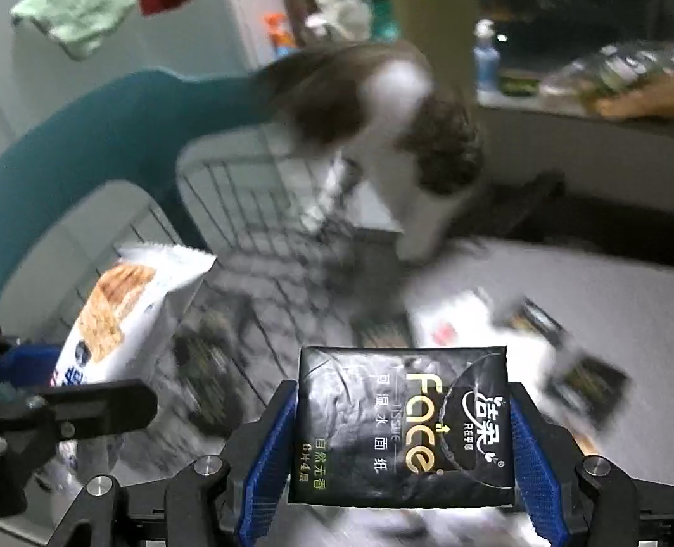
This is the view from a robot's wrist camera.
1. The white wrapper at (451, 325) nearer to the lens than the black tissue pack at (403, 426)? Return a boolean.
False
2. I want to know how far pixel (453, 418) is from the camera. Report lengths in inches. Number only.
4
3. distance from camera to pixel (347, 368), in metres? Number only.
0.11
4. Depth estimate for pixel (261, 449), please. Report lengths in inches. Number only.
3
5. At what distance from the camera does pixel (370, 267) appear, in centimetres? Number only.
38
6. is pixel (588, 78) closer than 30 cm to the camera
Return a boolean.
False
